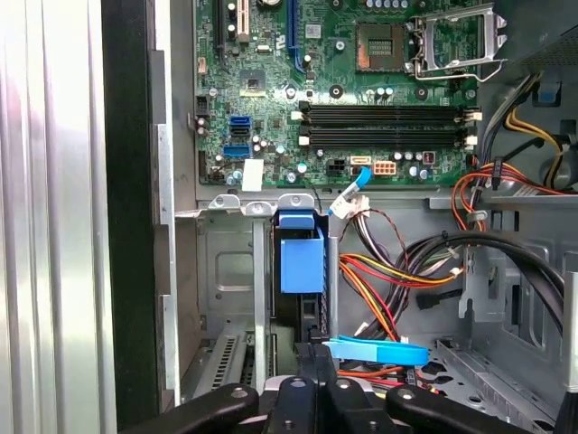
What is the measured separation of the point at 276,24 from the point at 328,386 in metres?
0.293

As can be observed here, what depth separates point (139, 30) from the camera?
0.491 feet

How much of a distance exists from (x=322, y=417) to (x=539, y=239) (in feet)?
0.700

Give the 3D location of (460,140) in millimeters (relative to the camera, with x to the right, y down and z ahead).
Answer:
(147, -70, 306)

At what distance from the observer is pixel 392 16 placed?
30.6 centimetres

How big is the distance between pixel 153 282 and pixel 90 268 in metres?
0.213

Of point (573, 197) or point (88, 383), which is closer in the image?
point (573, 197)

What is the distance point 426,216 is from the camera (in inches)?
12.93

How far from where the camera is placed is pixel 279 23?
11.97 inches

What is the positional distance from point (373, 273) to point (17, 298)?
0.322 m

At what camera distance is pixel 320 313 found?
0.182 meters

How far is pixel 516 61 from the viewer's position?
0.275 meters

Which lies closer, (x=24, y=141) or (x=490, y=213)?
(x=490, y=213)

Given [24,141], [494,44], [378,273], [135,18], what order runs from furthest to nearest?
1. [24,141]
2. [494,44]
3. [378,273]
4. [135,18]

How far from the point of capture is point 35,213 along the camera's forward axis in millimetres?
324

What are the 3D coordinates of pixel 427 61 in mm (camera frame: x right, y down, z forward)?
(119, -138, 303)

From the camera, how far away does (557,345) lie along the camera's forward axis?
0.226 metres

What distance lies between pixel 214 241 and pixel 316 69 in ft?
0.581

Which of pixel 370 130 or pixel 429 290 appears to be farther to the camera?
pixel 429 290

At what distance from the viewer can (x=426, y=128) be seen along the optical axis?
0.310m

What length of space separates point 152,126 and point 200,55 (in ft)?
0.584

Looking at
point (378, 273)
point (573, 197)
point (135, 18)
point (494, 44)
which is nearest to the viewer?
point (135, 18)

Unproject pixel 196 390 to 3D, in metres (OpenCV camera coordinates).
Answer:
(-0.059, 0.108, 0.227)
